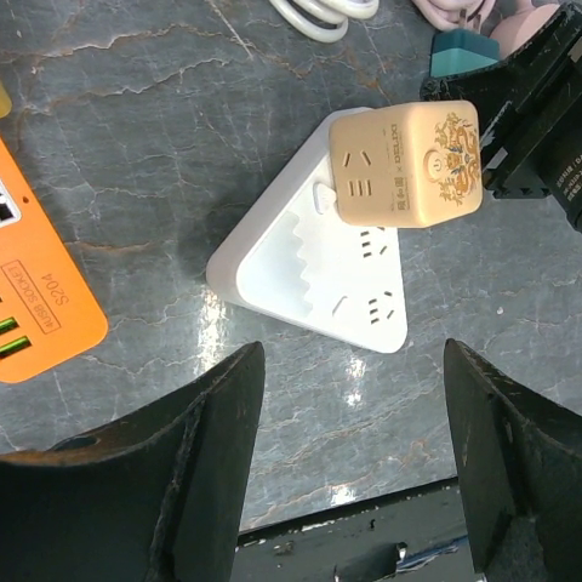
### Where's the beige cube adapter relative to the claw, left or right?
Right.

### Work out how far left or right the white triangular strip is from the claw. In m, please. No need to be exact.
Left 0.02 m.

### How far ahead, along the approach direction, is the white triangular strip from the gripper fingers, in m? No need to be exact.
About 0.09 m.

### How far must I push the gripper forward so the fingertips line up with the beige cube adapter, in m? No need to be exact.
About 0.10 m.

